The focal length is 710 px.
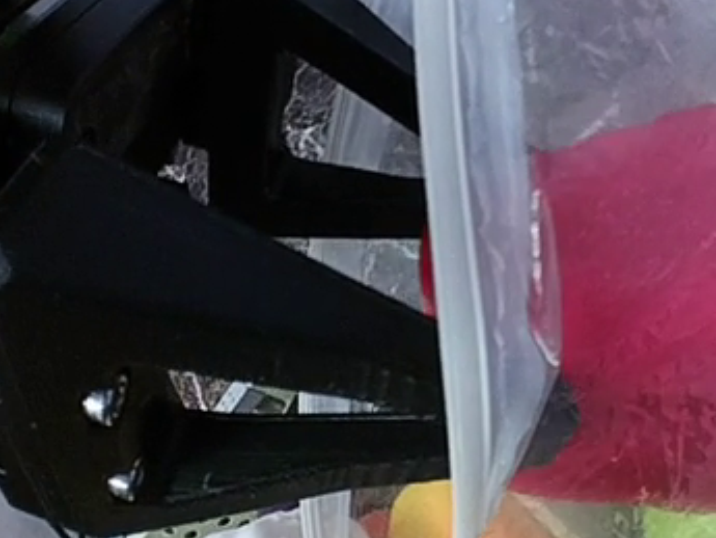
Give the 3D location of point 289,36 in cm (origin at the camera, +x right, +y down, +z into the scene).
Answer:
(-1.3, -4.1, 12.3)

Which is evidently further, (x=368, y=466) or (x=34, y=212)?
(x=368, y=466)

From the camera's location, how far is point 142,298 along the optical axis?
6.9 centimetres

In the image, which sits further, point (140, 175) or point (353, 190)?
point (353, 190)

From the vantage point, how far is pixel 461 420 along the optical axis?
8.2 cm

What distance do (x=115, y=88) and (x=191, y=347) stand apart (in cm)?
4.4

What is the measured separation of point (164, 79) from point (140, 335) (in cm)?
6.1

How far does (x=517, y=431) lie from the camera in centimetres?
8.1

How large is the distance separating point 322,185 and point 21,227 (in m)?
0.089

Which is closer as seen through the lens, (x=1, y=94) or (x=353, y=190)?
(x=1, y=94)

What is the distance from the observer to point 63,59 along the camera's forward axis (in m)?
0.087

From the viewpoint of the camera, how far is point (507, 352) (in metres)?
0.080

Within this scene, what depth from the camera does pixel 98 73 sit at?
8.9 cm

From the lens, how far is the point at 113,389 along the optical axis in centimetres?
8.5

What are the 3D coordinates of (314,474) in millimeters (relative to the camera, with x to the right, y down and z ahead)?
(-7, 30, 102)

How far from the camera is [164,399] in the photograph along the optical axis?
10.8cm

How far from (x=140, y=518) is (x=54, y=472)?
2.1cm
